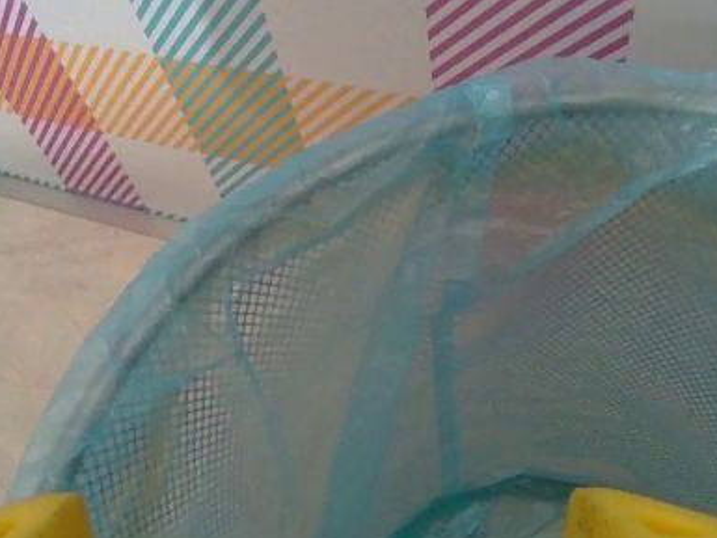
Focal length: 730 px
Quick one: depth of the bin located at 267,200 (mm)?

The bin located at 267,200 sits about 194 mm away.

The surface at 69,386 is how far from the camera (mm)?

173 mm, roughly.

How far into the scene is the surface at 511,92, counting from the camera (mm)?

I'd estimate 202 mm.

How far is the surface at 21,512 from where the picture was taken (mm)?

Depth: 81 mm.

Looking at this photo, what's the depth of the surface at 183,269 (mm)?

Maybe 186 mm.

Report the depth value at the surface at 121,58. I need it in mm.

448 mm, roughly.

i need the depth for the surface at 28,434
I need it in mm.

491 mm, roughly.

